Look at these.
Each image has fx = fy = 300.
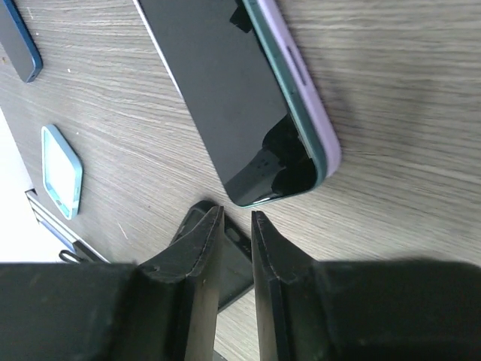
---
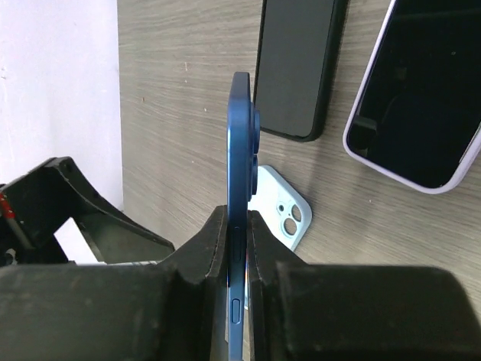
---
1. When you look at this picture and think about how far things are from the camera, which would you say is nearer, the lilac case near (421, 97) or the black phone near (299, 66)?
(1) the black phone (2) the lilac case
(2) the lilac case
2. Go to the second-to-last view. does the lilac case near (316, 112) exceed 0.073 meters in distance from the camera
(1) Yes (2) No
(1) Yes
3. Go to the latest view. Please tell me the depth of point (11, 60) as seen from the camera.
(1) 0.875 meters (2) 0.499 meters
(2) 0.499 meters
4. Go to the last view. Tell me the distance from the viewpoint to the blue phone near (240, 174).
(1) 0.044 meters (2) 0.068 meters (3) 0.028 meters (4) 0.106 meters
(4) 0.106 meters
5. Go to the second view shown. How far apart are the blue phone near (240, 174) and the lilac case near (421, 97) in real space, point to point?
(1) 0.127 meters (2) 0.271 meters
(1) 0.127 meters
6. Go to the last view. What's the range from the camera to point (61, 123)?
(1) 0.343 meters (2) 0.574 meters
(2) 0.574 meters
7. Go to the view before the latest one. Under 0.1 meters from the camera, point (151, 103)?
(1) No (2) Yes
(1) No
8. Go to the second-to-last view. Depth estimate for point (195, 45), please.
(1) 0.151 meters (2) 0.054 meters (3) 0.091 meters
(1) 0.151 meters
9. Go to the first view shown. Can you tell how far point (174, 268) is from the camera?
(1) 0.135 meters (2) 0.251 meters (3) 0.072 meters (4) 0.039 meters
(3) 0.072 meters
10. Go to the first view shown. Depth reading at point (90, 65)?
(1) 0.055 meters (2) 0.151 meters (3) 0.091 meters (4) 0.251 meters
(4) 0.251 meters
